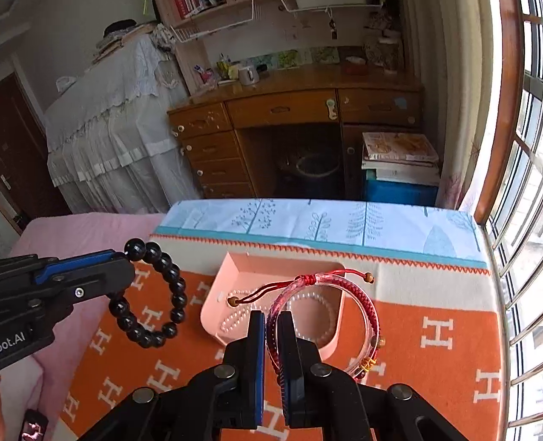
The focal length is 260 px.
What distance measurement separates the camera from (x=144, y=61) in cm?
113.9

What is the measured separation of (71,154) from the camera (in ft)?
5.01

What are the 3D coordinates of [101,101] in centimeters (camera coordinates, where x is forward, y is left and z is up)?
(128.5, 105.9, 79.9)

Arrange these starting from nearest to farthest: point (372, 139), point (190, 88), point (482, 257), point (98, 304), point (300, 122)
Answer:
point (482, 257) < point (98, 304) < point (372, 139) < point (300, 122) < point (190, 88)

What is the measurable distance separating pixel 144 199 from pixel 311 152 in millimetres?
1073

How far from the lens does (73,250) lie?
0.85m

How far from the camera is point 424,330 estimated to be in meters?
0.27

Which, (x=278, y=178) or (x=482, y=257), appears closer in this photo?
(x=482, y=257)

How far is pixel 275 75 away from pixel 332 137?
1.482 feet

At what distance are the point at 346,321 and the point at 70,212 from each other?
2.79m

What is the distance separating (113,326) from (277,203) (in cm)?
39.7

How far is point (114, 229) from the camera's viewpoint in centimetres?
85.0

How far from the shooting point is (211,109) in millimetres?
1158

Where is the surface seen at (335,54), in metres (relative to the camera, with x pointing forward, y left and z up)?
(1.284, -0.374, 0.995)

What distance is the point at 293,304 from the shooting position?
343mm

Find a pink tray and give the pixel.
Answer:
(326, 350)

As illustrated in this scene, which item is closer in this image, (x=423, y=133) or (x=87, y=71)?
(x=423, y=133)

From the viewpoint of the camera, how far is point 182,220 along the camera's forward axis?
1.830ft
